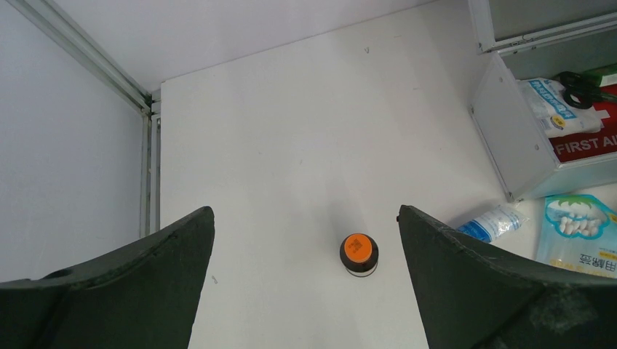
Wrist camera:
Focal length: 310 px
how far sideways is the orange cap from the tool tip Should be 5.3 cm to the right.
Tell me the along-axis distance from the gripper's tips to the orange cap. 7.0 cm or so.
